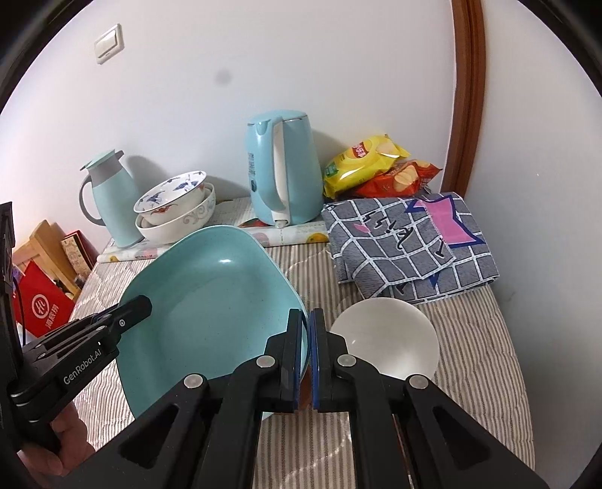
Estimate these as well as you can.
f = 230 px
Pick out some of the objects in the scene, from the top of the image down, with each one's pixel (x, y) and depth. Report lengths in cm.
1. yellow chip bag: [374, 155], 39.7 cm
2. red chip bag: [405, 178], 34.8 cm
3. blue electric kettle: [286, 183], 36.7 cm
4. white bowl: [174, 197], 49.1 cm
5. white bowl: [173, 231], 38.5 cm
6. folded gray plaid cloth: [430, 247], 32.6 cm
7. white bowl: [392, 335], 25.8 cm

